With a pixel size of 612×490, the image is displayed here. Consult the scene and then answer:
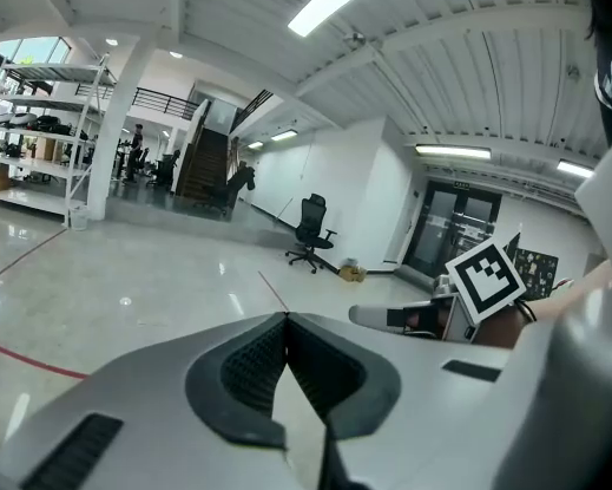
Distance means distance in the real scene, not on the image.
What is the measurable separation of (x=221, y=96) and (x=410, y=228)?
29.623 ft

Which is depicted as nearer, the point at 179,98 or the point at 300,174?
the point at 300,174

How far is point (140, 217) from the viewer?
6.069 ft

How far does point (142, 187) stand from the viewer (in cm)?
289.8

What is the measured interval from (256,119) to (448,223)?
527.6 centimetres

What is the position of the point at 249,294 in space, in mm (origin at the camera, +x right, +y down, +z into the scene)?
(-512, 466, 1563)

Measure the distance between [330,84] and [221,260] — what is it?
115.24 inches

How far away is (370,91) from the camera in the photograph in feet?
6.482

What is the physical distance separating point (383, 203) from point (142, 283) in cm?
354.1

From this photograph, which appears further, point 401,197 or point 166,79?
point 166,79

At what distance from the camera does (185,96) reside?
4.766 meters

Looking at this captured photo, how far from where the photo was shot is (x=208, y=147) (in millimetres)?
5147

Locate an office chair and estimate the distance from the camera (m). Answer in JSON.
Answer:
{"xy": [311, 232], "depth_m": 2.959}

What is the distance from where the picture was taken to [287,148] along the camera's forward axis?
182.72 inches

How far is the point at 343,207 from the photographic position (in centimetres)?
301.1

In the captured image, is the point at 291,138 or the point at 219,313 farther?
the point at 291,138

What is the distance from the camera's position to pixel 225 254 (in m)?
2.175

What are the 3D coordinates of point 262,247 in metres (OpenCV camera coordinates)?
(-0.750, 0.047, 2.999)
